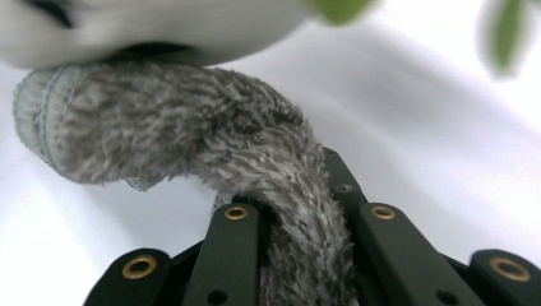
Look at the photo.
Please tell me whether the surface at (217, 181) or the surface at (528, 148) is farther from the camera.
surface at (528, 148)
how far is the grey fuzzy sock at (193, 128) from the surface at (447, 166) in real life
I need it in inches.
5.0
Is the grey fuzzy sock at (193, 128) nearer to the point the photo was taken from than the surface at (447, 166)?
Yes
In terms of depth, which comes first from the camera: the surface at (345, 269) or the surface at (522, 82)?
surface at (345, 269)
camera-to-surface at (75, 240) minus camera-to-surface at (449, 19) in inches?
-1.2
